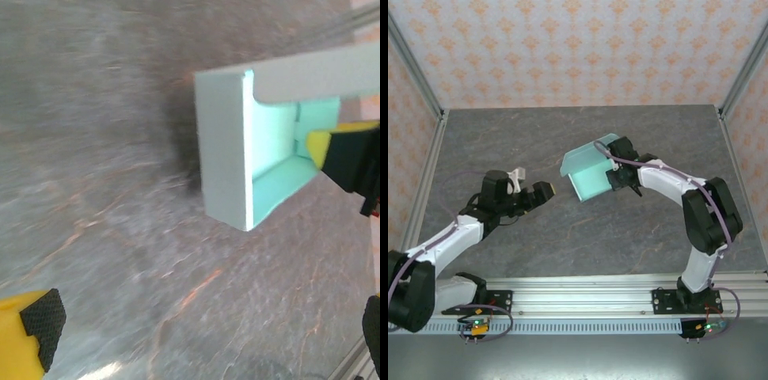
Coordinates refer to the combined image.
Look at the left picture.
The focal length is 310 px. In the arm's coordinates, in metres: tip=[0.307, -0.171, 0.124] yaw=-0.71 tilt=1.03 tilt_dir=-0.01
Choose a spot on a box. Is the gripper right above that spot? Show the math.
Box: at (225, 151)
Going straight down, the gripper lands at: (47, 275)
Gap right in the picture ≈ 0.077 m
Gap up in the picture ≈ 0.071 m
Picture right, in the arm's axes = (cos(yaw), sin(yaw)) = (cos(-0.71), sin(-0.71)) = (0.758, -0.652)
Picture up, in the arm's axes = (-sin(yaw), cos(yaw)) = (0.652, 0.758)
Move = gap right × picture right + gap up × picture up = 0.077 × (0.758, -0.652) + 0.071 × (0.652, 0.758) = (0.105, 0.004) m
New position = tip + move = (0.307, -0.171) + (0.105, 0.004) = (0.412, -0.167) m
Distance to move = √(0.105² + 0.004²) = 0.105 m
Lined up (within 0.02 m)? 0.105 ≥ 0.02, so no
